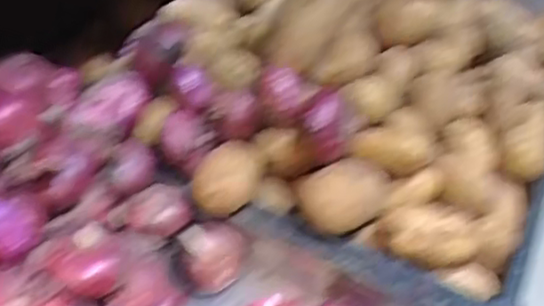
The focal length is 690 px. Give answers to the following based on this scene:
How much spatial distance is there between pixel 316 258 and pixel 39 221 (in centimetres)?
32.5

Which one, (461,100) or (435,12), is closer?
(461,100)

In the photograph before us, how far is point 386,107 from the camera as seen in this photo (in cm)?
90.2

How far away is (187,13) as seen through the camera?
106.3cm

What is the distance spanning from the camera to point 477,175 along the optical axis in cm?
86.6

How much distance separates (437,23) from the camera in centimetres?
111.2

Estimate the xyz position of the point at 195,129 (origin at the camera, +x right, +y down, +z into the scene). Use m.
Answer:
(-0.093, -0.028, 0.833)

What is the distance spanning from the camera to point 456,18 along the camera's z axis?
1.189 meters

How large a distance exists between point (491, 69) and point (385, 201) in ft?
1.254

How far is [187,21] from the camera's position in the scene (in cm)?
104.0

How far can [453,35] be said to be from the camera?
114.0cm

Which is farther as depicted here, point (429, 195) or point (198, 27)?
point (198, 27)

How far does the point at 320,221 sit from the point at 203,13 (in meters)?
0.444

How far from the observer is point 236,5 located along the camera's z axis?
48.27 inches

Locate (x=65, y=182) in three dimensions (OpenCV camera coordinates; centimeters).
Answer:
(-22.0, 3.2, 72.3)

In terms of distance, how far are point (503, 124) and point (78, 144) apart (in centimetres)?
57.5

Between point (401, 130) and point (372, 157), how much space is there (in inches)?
2.14

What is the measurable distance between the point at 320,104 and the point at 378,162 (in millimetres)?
97

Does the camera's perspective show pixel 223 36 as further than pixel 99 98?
Yes

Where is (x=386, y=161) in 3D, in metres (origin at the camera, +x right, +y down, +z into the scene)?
(0.135, 0.010, 0.829)

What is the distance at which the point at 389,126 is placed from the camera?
2.810 feet

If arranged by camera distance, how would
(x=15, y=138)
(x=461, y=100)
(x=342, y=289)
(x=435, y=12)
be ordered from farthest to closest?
(x=435, y=12) > (x=461, y=100) > (x=342, y=289) > (x=15, y=138)

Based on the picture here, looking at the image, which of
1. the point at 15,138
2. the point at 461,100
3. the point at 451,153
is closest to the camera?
the point at 15,138
